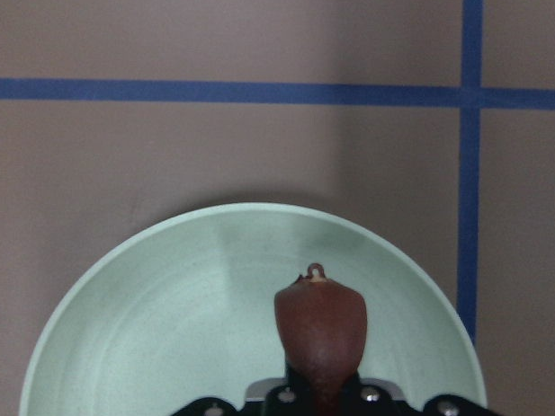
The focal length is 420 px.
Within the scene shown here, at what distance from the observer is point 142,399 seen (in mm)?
196

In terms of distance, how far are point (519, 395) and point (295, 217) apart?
0.482ft

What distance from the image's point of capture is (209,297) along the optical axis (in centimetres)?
19.7

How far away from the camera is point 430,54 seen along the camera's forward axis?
199 millimetres

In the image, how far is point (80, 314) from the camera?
179 millimetres

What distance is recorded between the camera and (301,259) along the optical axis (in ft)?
0.640

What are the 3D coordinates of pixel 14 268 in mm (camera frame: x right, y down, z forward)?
(-125, 29, 200)

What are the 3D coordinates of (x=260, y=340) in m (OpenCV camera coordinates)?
(-0.008, 0.063, 0.198)

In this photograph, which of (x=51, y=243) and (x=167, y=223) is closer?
(x=167, y=223)

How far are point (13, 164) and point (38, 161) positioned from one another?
1.2cm

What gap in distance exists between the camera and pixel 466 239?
0.663 ft

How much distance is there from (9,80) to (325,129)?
15.1cm

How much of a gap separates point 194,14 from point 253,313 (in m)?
0.144

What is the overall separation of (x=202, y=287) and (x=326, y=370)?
0.280ft

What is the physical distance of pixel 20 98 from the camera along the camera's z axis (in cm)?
19.8

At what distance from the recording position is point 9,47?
196 mm

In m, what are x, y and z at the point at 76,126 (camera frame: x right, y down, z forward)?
(-0.095, -0.039, 0.198)

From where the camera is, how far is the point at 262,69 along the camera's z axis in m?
0.198

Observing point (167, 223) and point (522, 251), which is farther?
point (522, 251)

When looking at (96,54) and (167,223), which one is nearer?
(167,223)

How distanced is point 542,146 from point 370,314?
0.118 meters
